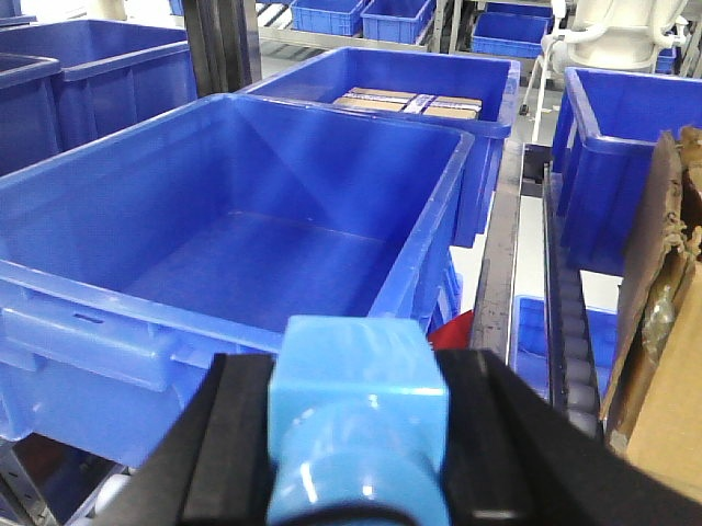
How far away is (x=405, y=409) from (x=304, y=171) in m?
0.637

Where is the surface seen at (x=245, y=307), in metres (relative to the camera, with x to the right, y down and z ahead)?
(-0.106, 0.064, 0.563)

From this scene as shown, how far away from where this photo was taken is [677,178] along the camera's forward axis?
1.351 ft

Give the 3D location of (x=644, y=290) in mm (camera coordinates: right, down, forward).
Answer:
(183, 28, 340)

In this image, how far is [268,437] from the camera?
0.091 meters

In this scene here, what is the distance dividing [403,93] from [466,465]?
106.8cm

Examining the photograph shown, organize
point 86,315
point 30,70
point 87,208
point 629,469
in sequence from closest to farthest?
1. point 629,469
2. point 86,315
3. point 87,208
4. point 30,70

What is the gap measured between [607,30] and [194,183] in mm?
1922

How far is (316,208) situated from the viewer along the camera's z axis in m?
0.731

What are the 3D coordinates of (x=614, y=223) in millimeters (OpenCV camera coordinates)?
(304, -26, 625)

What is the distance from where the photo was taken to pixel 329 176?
70.1 centimetres

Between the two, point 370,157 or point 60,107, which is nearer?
point 370,157

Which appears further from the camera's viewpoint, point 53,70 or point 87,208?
point 53,70

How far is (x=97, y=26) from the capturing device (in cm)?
121.4

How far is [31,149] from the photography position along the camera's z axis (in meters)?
0.737

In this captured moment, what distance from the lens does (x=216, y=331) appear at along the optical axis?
273mm

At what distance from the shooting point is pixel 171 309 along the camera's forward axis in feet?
0.948

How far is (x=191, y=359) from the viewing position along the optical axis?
0.291m

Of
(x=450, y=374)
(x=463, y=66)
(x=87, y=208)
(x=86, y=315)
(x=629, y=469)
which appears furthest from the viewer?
(x=463, y=66)

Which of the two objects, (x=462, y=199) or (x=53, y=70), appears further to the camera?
(x=53, y=70)

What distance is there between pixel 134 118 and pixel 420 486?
93.6cm

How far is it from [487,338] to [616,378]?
0.507 feet

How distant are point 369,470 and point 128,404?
0.316 m
